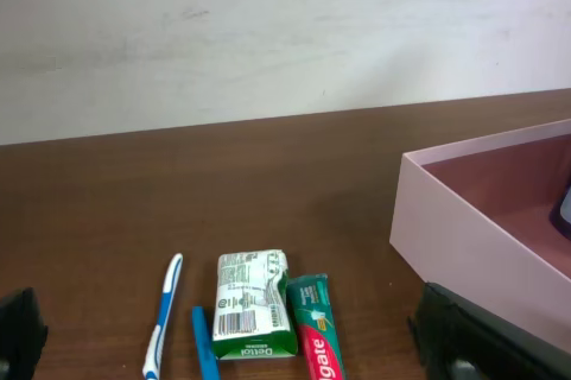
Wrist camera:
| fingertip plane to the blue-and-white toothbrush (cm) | 10.2 |
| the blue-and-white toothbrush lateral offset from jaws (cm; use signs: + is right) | -5.2 |
